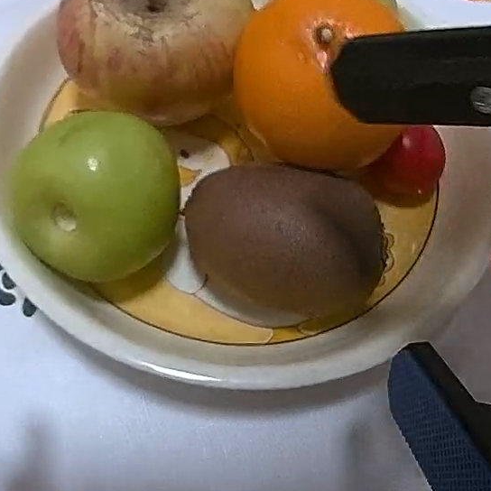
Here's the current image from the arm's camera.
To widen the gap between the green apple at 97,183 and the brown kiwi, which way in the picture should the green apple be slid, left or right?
Left.
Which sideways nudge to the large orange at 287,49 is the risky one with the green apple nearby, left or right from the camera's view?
Left.
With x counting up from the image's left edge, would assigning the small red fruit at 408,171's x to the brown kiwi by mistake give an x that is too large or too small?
Too large.
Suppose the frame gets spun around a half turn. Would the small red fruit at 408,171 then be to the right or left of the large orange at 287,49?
Left.
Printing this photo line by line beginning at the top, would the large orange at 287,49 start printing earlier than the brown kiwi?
Yes.
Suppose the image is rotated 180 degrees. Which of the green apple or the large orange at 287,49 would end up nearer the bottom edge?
The large orange.
